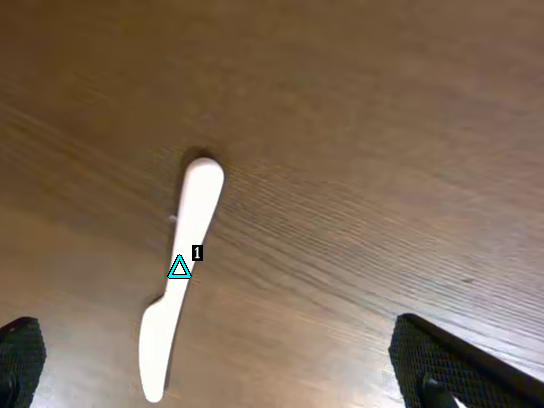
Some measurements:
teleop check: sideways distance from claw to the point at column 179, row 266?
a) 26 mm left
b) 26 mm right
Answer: a
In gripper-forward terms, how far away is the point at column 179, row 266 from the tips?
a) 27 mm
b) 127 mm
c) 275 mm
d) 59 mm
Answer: b
